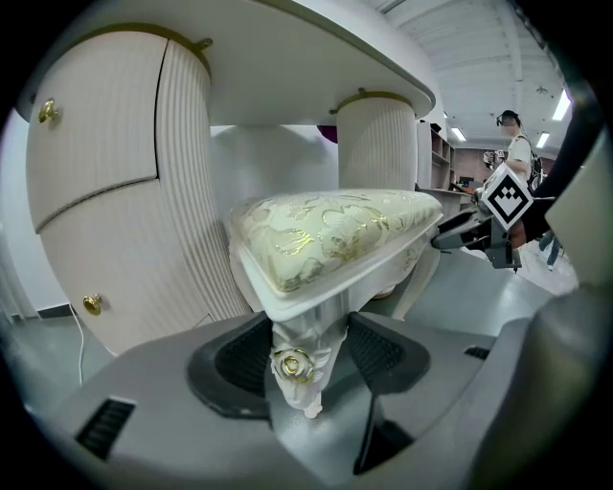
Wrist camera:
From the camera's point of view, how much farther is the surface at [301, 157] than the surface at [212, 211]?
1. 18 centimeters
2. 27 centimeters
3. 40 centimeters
3. 40 centimeters
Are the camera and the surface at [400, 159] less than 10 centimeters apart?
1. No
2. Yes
1. No
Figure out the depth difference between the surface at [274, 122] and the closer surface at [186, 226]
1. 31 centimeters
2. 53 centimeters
1. 31 centimeters
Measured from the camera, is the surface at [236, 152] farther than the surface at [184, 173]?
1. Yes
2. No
1. Yes
